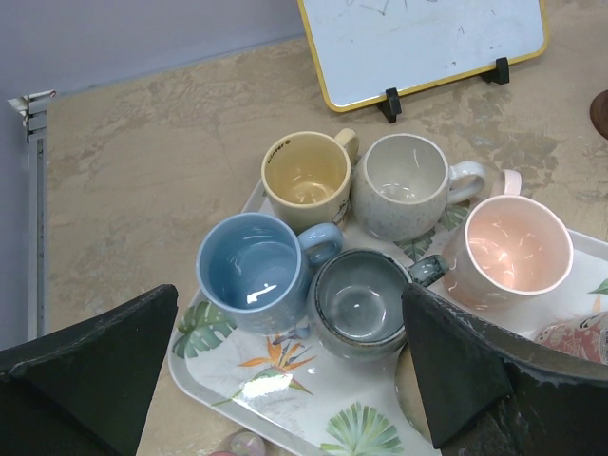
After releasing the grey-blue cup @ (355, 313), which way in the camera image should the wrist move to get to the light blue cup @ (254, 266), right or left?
left

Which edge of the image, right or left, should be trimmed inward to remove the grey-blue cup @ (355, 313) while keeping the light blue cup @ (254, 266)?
right

